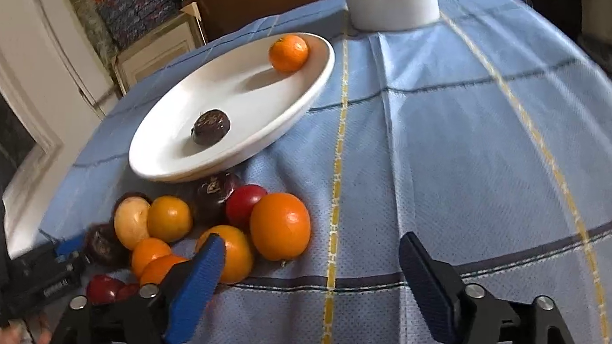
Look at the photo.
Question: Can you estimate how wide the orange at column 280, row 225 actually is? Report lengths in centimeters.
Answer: 3.5

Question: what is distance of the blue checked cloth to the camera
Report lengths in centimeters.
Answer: 16.6

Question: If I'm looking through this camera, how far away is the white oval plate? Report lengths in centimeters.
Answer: 28.8

